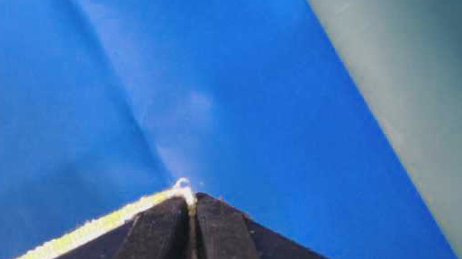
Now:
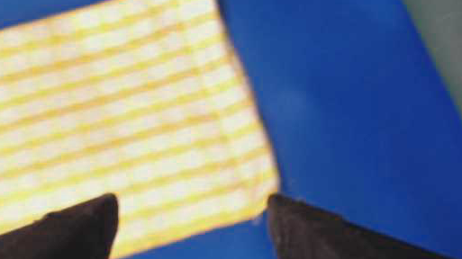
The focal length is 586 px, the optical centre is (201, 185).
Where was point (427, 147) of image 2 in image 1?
[316, 132]
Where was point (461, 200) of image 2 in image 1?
[353, 181]
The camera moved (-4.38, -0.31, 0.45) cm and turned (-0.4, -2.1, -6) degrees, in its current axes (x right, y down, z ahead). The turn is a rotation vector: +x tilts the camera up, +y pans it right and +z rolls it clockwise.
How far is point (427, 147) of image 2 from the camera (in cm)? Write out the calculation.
In image 1: (316, 132)
Lens distortion: small
With the camera's turn undone = (316, 132) rotated by (0.4, 2.1, 6) degrees = (344, 141)
Disparity in x = 344 - 427 = -83 px
Pixels from centre = 344 - 201 = 143 px
Depth = (focal length * move right - pixels from centre * move ahead) / disparity = (586 * (-4.38) - 143 * 0.45) / (-83) = (-2566.68 - 64.35) / (-83) = -2631.03 / (-83) = 31.7 cm
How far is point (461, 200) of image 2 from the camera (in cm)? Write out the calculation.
In image 1: (353, 181)
Lens distortion: small
With the camera's turn undone = (353, 181) rotated by (0.4, 2.1, 6) degrees = (376, 194)
Disparity in x = 376 - 461 = -85 px
Pixels from centre = 376 - 201 = 175 px
Depth = (focal length * move right - pixels from centre * move ahead) / disparity = (586 * (-4.38) - 175 * 0.45) / (-85) = (-2566.68 - 78.75) / (-85) = -2645.43 / (-85) = 31.1 cm
